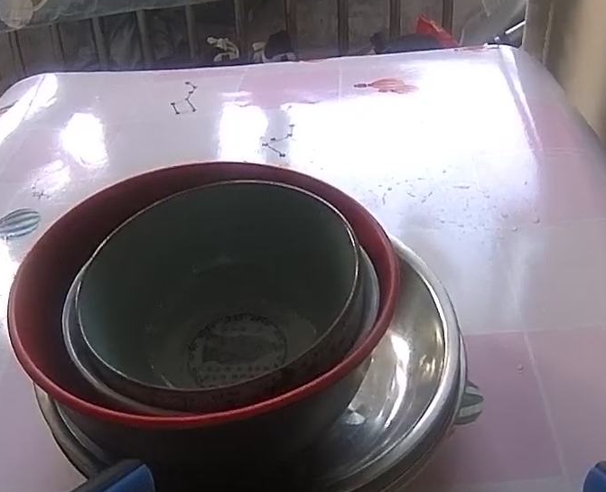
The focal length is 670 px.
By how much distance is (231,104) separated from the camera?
2.257ft

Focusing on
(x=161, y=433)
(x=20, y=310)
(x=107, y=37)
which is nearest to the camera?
(x=161, y=433)

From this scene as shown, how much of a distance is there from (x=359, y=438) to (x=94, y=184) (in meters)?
0.385

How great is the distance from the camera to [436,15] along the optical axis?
189.4 centimetres

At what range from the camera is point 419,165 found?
56.6cm

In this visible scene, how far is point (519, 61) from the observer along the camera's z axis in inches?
28.83

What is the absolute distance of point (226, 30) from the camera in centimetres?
196.2

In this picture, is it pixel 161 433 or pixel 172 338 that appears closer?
pixel 161 433

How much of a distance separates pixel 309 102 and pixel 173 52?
4.917 feet

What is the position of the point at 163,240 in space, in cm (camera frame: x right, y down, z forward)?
(-6.8, -0.3, 33.0)

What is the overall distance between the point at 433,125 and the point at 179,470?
45.0 centimetres

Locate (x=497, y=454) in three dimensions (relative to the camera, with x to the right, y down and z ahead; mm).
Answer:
(101, 109, 335)

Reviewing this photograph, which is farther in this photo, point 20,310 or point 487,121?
point 487,121

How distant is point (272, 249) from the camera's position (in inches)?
13.12

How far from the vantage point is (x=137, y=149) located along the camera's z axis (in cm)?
63.1

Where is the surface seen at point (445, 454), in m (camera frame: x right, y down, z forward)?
(0.074, 0.109, 0.339)

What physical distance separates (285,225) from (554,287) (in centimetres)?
21.1

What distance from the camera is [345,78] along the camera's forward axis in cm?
71.8

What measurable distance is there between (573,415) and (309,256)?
174 millimetres

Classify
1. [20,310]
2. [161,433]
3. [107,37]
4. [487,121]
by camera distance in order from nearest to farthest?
[161,433] < [20,310] < [487,121] < [107,37]

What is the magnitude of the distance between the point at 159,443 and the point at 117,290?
9.9 centimetres

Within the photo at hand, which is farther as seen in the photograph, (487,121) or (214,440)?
(487,121)

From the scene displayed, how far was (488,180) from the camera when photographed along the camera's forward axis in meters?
0.542
